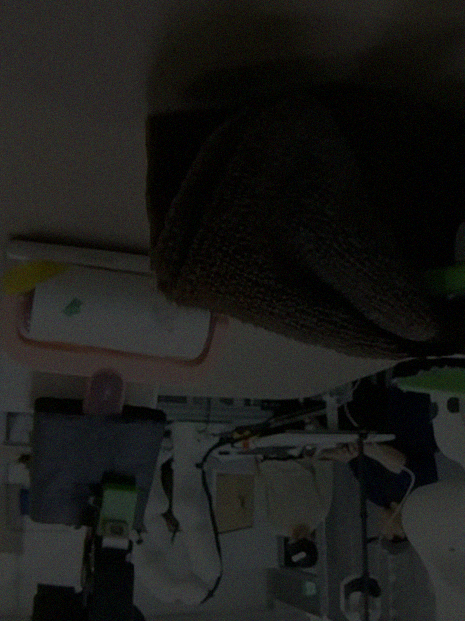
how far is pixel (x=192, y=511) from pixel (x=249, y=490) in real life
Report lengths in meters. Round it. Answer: Taking depth into account, pixel (x=249, y=490) and pixel (x=192, y=511) are 1.11 m apart.
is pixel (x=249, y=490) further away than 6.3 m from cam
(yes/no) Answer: No.
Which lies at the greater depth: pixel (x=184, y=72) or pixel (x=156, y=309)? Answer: Of pixel (x=184, y=72) and pixel (x=156, y=309), the more distant from the viewpoint is pixel (x=156, y=309).
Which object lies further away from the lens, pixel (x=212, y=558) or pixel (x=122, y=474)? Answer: Of pixel (x=212, y=558) and pixel (x=122, y=474), the camera is farther from pixel (x=212, y=558).
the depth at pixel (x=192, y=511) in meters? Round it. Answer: In camera coordinates, pixel (x=192, y=511) has a depth of 1.90 m.
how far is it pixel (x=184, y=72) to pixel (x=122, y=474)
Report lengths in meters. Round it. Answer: The actual distance between pixel (x=184, y=72) and pixel (x=122, y=474) is close to 0.26 m.
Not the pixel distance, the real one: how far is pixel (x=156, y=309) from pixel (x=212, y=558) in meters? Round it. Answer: The real-world distance between pixel (x=156, y=309) and pixel (x=212, y=558) is approximately 1.80 m.
